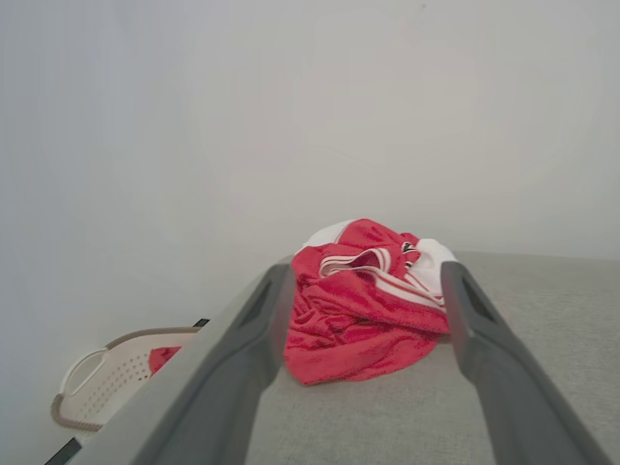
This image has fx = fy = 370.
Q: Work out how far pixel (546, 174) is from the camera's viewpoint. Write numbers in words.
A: fifty-five centimetres
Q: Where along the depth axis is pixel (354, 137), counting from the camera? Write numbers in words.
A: sixty-five centimetres
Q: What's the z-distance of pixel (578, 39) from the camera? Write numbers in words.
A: forty-five centimetres
